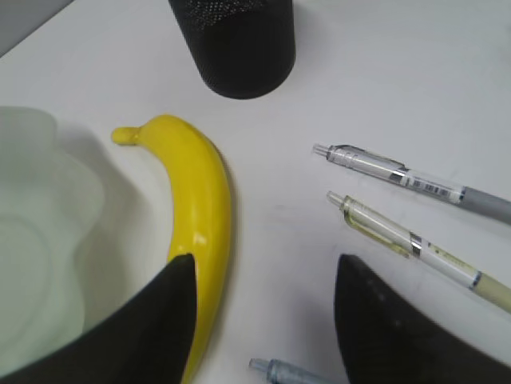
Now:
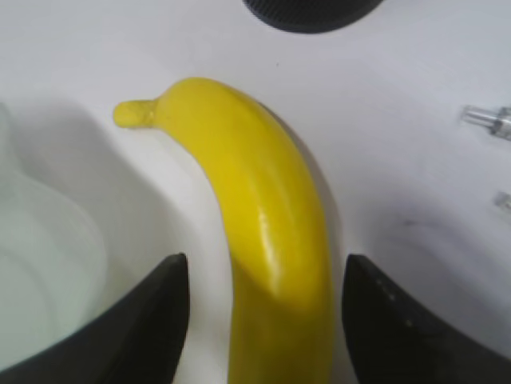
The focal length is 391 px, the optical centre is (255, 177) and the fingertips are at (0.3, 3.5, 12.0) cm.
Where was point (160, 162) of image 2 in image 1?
[138, 166]
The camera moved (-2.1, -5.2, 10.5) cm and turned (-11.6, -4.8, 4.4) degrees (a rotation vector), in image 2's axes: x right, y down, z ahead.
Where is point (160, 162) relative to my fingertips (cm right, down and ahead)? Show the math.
In image 1: (138, 166)
Lens distortion: small
Without the rotation = (138, 166) rotated by (11.6, 4.8, -4.4) degrees = (167, 94)
Disparity in y = 94 − 162 = -68 px
Pixels from centre = 94 − 177 = -83 px
Depth = (focal length × move down − pixels from centre × move ahead) / disparity = (391 × (-5.2) − (-83) × 10.5) / (-68) = (-2033.2 − (-871.5)) / (-68) = -1161.7 / (-68) = 17.1 cm
Right of the camera = (x − centre x) × depth / focal length = (160 − 255) × 17.1 / 391 = -4.2 cm
Down from the camera = (y − centre y) × depth / focal length = (162 − 177) × 17.1 / 391 = -0.7 cm
From the fingertips = (right, down, depth) − fingertips = (-4.2, -0.7, 17.1) − (0.3, 3.5, 12.0) = (-4.5, -4.2, 5.1) cm
Between the fingers? no
